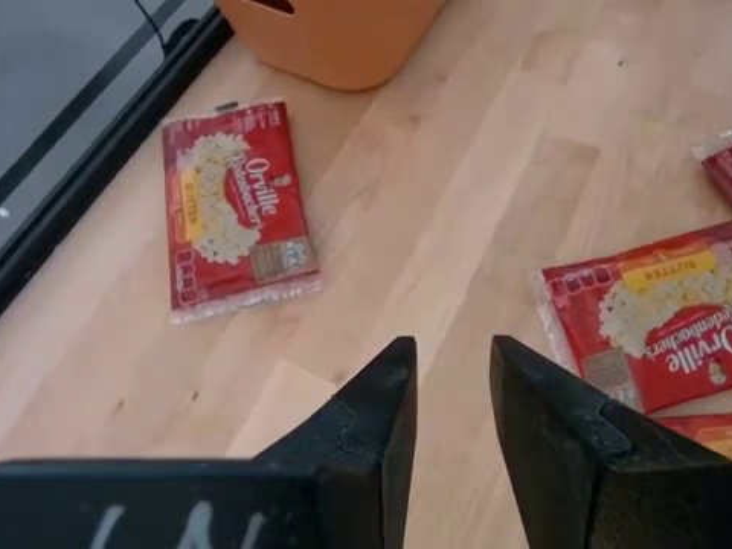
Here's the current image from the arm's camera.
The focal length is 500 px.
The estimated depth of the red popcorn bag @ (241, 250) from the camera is 0.35 metres.
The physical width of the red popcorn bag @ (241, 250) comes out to 0.10 metres.
